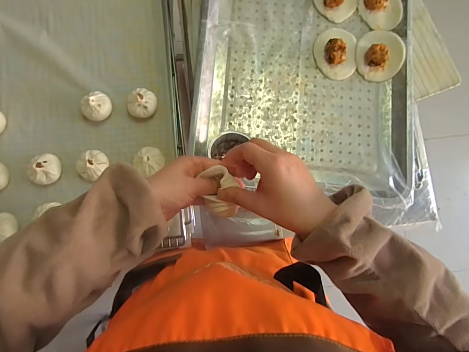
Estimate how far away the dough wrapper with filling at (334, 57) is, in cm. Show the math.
Edges: (334, 27), (334, 80)
Actual size: about 9.7 cm
Size in the image = 80 - 27 = 53 px
Focal length: about 300 px
Depth = focal length * actual size / size in the image = 300 * 9.7 / 53 = 54.9 cm
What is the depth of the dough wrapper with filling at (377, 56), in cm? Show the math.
Edges: (380, 30), (380, 82)
Actual size: about 9.5 cm
Size in the image = 82 - 30 = 52 px
Depth = focal length * actual size / size in the image = 300 * 9.5 / 52 = 54.8 cm
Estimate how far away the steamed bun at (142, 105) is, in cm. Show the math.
Edges: (142, 88), (142, 119)
Actual size: about 5.9 cm
Size in the image = 119 - 88 = 31 px
Depth = focal length * actual size / size in the image = 300 * 5.9 / 31 = 57.1 cm
